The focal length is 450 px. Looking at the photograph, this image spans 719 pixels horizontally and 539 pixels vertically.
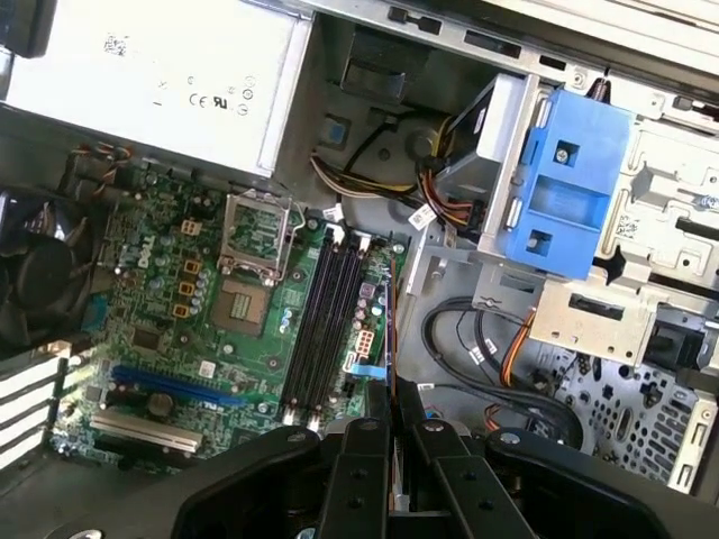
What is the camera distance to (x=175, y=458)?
367 mm

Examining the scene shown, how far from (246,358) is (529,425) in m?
0.246

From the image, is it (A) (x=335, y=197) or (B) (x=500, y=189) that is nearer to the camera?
(B) (x=500, y=189)

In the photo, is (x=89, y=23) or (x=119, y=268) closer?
(x=89, y=23)

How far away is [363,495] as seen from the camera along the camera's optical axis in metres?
0.083

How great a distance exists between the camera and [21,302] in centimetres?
24.5

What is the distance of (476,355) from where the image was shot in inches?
14.90

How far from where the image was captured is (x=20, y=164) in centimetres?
23.9

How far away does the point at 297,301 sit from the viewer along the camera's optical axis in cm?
36.4

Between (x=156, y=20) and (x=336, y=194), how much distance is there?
18.4cm

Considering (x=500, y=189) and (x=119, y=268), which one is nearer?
(x=500, y=189)

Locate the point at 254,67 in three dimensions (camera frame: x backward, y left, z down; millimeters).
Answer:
(-210, 50, -98)

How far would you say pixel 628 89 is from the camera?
0.682ft

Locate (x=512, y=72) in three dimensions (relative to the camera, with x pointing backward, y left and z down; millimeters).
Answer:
(-209, -72, -96)

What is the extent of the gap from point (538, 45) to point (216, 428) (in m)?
0.353

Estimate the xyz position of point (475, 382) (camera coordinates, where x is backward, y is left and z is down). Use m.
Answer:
(-0.364, -0.095, 0.089)

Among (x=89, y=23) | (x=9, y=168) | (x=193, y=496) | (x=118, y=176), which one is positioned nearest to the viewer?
(x=193, y=496)

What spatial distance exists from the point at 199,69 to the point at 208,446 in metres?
0.297

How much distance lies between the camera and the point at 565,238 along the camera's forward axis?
8.25 inches

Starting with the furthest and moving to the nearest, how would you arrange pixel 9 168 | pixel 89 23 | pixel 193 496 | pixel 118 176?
1. pixel 118 176
2. pixel 9 168
3. pixel 89 23
4. pixel 193 496

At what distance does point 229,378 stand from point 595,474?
0.321 meters

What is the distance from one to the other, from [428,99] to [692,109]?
16.4 centimetres

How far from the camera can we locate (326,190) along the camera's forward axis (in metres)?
0.365
